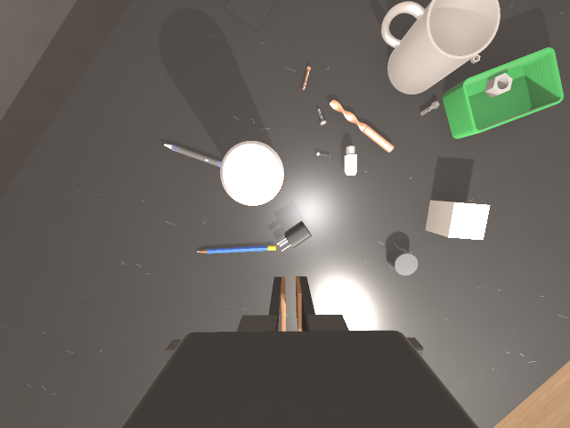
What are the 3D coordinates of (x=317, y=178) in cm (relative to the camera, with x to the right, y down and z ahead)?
(5.4, -5.8, 34.8)

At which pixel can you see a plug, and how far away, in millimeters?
(295,235), 327 millimeters

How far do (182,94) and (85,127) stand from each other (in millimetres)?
168

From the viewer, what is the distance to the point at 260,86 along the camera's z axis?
33.1cm

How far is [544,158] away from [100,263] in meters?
0.77

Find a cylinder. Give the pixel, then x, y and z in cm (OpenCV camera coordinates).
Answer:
(402,261), at (18.6, 7.6, 33.4)

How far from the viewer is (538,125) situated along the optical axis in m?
0.33

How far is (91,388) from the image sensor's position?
401 millimetres

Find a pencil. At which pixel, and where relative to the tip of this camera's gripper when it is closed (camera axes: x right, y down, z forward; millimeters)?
[239, 250], offset (-81, 12, 224)

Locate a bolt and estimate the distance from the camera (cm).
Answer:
(322, 121), 32.7 cm

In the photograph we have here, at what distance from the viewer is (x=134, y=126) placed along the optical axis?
1.116 ft

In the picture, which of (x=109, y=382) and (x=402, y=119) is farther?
(x=109, y=382)

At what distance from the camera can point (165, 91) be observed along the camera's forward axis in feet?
1.09

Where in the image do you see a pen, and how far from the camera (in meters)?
[193, 154], 0.336 meters

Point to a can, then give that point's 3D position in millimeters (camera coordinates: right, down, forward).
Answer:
[252,173], at (-37, -46, 239)

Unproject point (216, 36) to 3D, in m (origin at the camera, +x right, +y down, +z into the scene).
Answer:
(-0.104, -0.272, 0.322)

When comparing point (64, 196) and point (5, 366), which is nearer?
point (64, 196)

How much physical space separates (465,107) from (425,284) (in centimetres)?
28.4

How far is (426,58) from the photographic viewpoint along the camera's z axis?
25.5 cm

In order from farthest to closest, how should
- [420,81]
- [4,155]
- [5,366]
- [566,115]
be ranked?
1. [4,155]
2. [5,366]
3. [566,115]
4. [420,81]

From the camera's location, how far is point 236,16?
31.7 cm

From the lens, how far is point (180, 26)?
321 millimetres

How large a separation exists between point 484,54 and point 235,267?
20.38 inches
